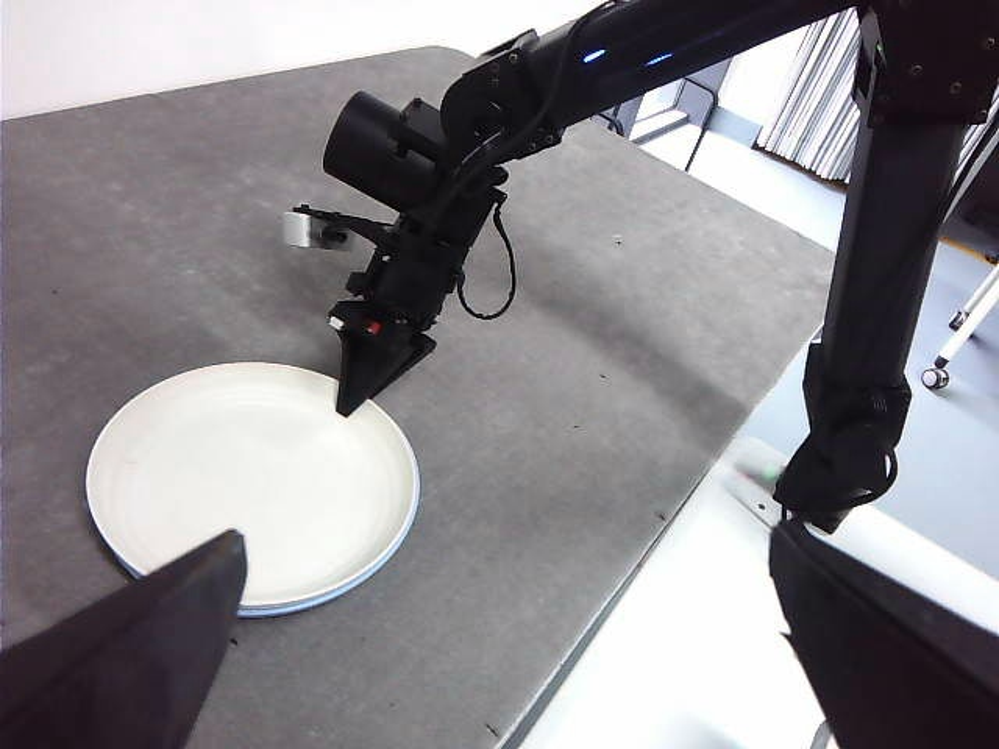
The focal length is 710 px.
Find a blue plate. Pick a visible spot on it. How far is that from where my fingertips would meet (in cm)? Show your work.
Where the fingertips would meet: at (517, 545), depth ≈ 12.3 cm
Blue plate: at (320, 596), depth ≈ 43.7 cm
Forward = object depth - fingertip depth = 43.7 - 12.3 = 31.4 cm
Right of the fingertips ≈ -11.8 cm
Down from the fingertips ≈ 10.7 cm
Distance = √(forward² + right² + down²) = √(31.4² + (-11.8)² + 10.7²) = 35.2 cm
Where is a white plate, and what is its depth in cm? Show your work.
Location: (234, 459)
Edge pixels: (103, 428), (404, 541)
Apparent size = √((404 - 103)² + (541 - 428)²) = 322 px
True size ≈ 21.0 cm
Depth = focal length · true size / apparent size = 710 · 21.0 / 322 = 46.3 cm
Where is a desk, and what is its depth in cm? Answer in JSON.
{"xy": [626, 312], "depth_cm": 76.4}
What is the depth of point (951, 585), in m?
0.59
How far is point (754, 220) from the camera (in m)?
1.01
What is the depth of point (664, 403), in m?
0.67
